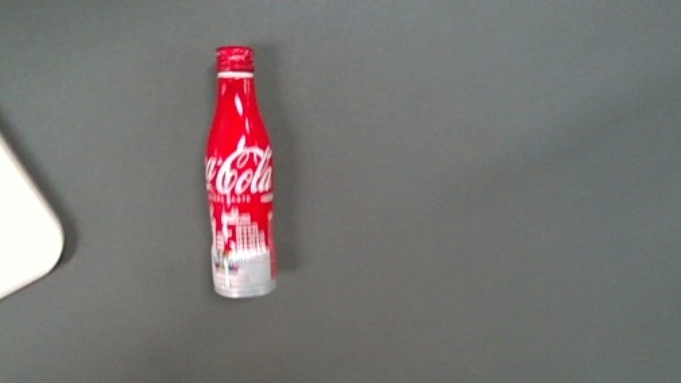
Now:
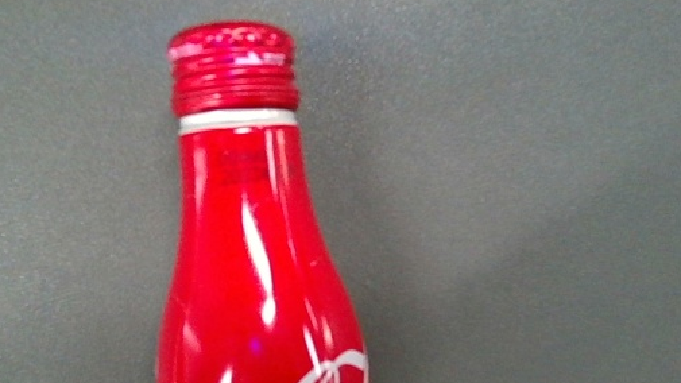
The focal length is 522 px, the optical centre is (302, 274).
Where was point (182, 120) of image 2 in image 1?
[218, 73]
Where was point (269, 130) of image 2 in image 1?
[245, 78]
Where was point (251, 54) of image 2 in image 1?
[240, 56]
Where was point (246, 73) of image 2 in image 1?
[238, 61]
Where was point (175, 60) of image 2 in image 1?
[217, 55]
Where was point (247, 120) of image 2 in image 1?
[238, 75]
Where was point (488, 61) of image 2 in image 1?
[319, 58]
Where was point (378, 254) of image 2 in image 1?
[280, 123]
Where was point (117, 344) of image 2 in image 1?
[186, 150]
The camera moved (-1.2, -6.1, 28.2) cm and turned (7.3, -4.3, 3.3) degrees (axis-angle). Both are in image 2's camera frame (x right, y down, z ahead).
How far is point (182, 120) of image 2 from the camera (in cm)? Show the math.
In image 1: (218, 73)
Lens distortion: small
Without the rotation = (218, 73) rotated by (-7.3, 4.3, -3.3) degrees = (251, 151)
Parallax in x = 251 - 182 = 69 px
Pixels from centre = 251 - 302 = -51 px
Depth = (focal length · move right - pixels from centre · move ahead) / parallax = (522 · (-1.2) - (-51) · 28.2) / 69 = (-626.4 - (-1438.2)) / 69 = 811.8 / 69 = 11.8 cm
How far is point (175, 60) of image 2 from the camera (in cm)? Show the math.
In image 1: (217, 55)
Lens distortion: small
Without the rotation = (217, 55) rotated by (-7.3, 4.3, -3.3) degrees = (250, 135)
Parallax in x = 250 - 175 = 75 px
Pixels from centre = 250 - 302 = -52 px
Depth = (focal length · move right - pixels from centre · move ahead) / parallax = (522 · (-1.2) - (-52) · 28.2) / 75 = (-626.4 - (-1466.4)) / 75 = 840 / 75 = 11.2 cm
